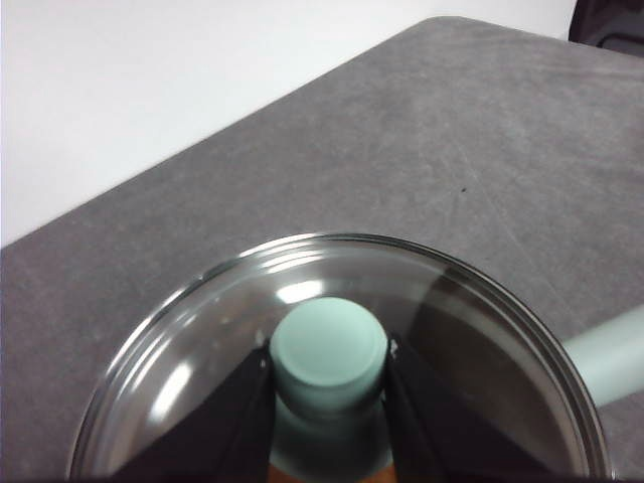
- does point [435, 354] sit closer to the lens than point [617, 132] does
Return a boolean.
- True
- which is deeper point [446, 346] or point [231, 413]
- Point [446, 346]
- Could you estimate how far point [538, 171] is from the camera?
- 0.456 m
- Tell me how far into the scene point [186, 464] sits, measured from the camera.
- 0.070 m
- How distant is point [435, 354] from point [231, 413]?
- 0.109 m
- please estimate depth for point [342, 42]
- 0.646 m
